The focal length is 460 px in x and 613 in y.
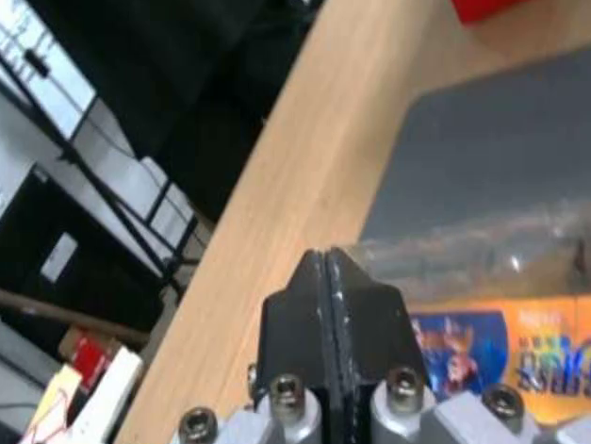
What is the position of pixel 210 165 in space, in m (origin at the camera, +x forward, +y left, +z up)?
(0.995, 0.184, 0.092)

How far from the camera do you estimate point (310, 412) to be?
0.10 metres

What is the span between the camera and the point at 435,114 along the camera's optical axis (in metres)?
0.33

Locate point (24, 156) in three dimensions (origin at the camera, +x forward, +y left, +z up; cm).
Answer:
(206.0, 123.7, 22.7)

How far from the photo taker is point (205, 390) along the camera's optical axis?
37.5 cm

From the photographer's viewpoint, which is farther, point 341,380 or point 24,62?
point 24,62

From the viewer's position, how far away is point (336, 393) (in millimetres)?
106

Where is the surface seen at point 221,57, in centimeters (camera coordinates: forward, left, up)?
(92.2, 14.7, 24.6)

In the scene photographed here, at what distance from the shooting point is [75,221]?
85.26 inches

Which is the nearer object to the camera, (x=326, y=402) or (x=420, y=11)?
(x=326, y=402)

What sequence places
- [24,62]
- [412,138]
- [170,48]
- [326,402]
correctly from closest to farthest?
[326,402] < [412,138] < [170,48] < [24,62]

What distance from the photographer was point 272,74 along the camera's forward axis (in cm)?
95.0

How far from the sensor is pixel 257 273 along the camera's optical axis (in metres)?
0.40

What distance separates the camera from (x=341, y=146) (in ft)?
1.29

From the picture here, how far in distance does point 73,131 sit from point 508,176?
2.11 metres

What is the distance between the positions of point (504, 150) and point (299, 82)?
0.28 metres

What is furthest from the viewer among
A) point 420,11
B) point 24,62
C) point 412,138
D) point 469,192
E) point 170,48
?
point 24,62

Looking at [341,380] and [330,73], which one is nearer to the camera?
[341,380]

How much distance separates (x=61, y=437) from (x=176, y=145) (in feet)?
1.58

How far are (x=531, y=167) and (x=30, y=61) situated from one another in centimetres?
208.2

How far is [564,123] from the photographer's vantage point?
25.0 cm

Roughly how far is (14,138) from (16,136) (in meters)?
0.01

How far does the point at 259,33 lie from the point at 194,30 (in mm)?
133
